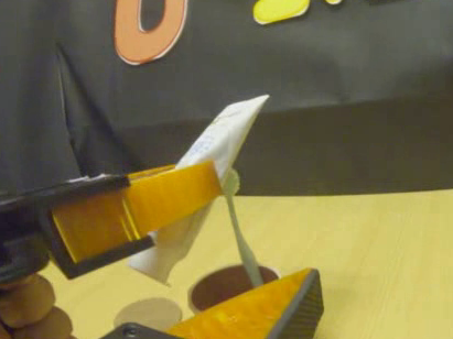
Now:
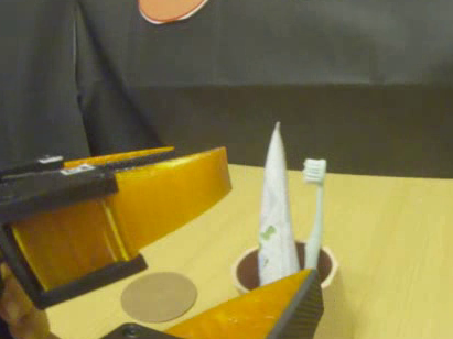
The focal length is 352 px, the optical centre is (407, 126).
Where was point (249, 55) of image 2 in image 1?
[221, 86]
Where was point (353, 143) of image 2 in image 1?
[327, 164]
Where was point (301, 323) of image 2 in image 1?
on the gripper
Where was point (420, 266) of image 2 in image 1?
[397, 281]
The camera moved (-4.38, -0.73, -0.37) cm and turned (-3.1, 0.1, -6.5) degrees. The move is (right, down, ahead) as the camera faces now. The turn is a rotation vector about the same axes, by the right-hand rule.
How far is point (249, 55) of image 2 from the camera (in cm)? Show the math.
Match in image 1: (221, 86)
Lens distortion: too large to triangulate
Depth by eye ≈ 56.2 cm
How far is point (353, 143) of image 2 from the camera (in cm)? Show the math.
Match in image 1: (327, 164)
Lens distortion: too large to triangulate
Depth by eye ≈ 57.6 cm
